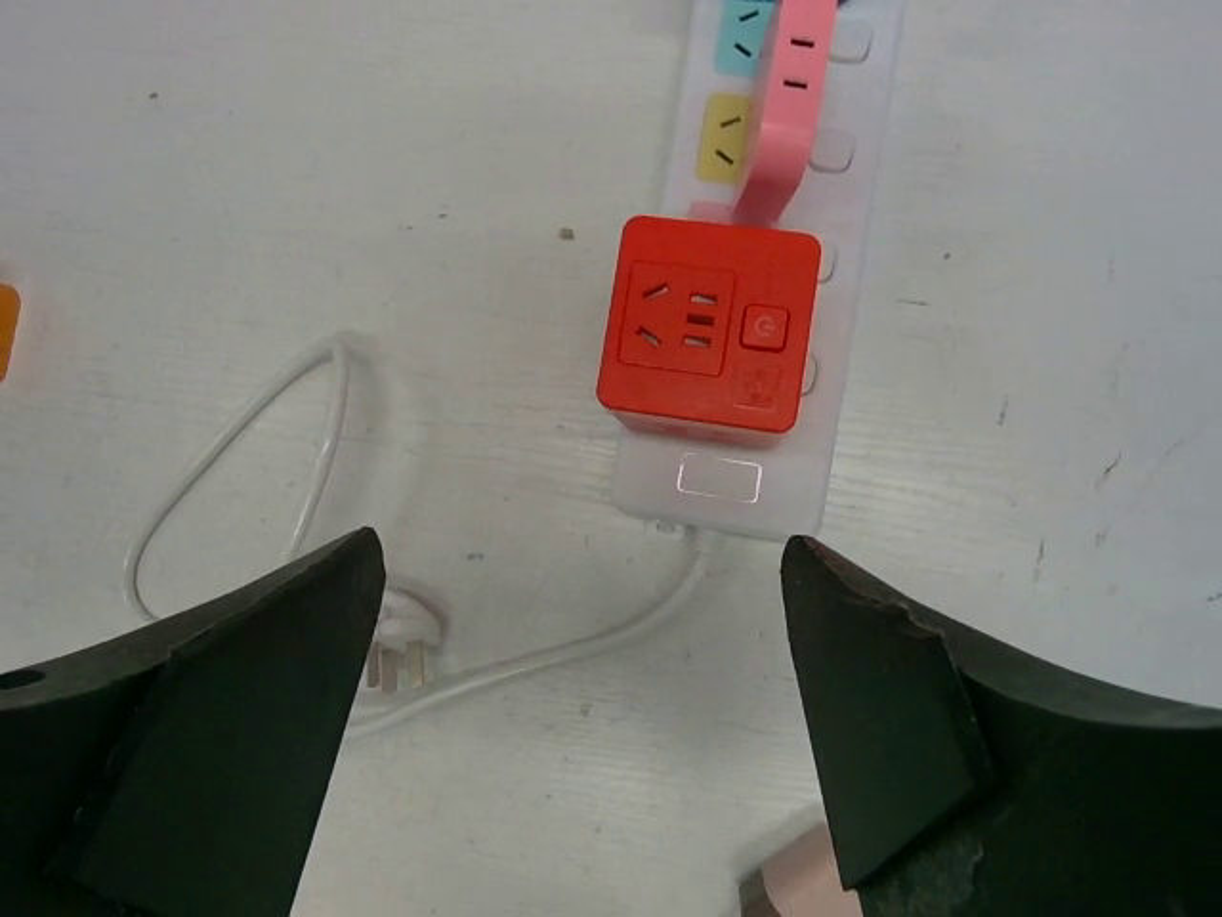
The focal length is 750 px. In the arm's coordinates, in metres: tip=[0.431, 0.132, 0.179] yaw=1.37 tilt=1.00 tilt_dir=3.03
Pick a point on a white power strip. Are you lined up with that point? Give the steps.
White power strip: pixel (711, 486)
Where the gripper would land if lowered vertically: (645, 550)
Offset right in the image ≈ 0.027 m
Offset up in the image ≈ 0.024 m
Image right, in the arm's axes = (cos(yaw), sin(yaw)) = (cos(1.37), sin(1.37)) = (0.199, 0.980)
Image up, in the arm's axes = (-sin(yaw), cos(yaw)) = (-0.980, 0.199)
Move = offset right × image right + offset up × image up = 0.027 × (0.199, 0.980) + 0.024 × (-0.980, 0.199) = (-0.018, 0.031) m
New position = tip + move = (0.431, 0.132) + (-0.018, 0.031) = (0.413, 0.163) m
Length of the move = √((-0.018)² + 0.031²) = 0.036 m
Lined up (within 0.02 m)? 0.036 ≥ 0.02, so no
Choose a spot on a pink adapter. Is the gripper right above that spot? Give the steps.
Pink adapter: pixel (787, 104)
Where the gripper would land if lowered vertically: (645, 550)
Offset right in the image ≈ 0.050 m
Offset up in the image ≈ 0.133 m
Image right, in the arm's axes = (cos(yaw), sin(yaw)) = (cos(1.37), sin(1.37)) = (0.199, 0.980)
Image up, in the arm's axes = (-sin(yaw), cos(yaw)) = (-0.980, 0.199)
Move = offset right × image right + offset up × image up = 0.050 × (0.199, 0.980) + 0.133 × (-0.980, 0.199) = (-0.120, 0.075) m
New position = tip + move = (0.431, 0.132) + (-0.120, 0.075) = (0.311, 0.207) m
Length of the move = √((-0.120)² + 0.075²) = 0.142 m
Lined up (within 0.02 m)? 0.142 ≥ 0.02, so no
